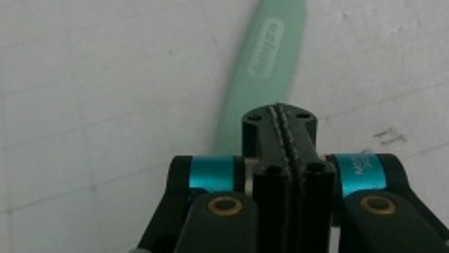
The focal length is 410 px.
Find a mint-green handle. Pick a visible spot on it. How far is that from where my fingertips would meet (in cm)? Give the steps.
Where the fingertips would meet: at (265, 149), depth ~ 11.2 cm
Mint-green handle: at (264, 66), depth ~ 13.2 cm
Forward = object depth - fingertip depth = 13.2 - 11.2 = 2.0 cm
Right of the fingertips ~ 0.1 cm
Down from the fingertips ~ -2.5 cm
Straight-line distance = sqrt(forward**2 + right**2 + down**2) = sqrt(2.0**2 + 0.1**2 + (-2.5)**2) = 3.2 cm
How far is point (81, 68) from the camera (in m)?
0.138
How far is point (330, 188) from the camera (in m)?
0.073
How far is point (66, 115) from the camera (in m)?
0.129
